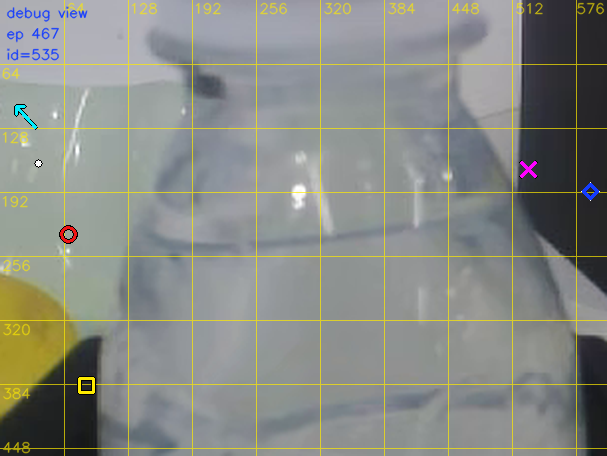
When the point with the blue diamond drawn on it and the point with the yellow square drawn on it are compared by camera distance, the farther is the point with the blue diamond drawn on it.
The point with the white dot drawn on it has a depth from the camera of 0.334 m.
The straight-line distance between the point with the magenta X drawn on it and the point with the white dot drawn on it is 0.166 m.
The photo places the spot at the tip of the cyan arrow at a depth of 0.337 m.
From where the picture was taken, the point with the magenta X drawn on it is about 0.328 m away.
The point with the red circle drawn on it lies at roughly 0.332 m from the camera.
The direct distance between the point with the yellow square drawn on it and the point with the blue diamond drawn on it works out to 0.222 m.
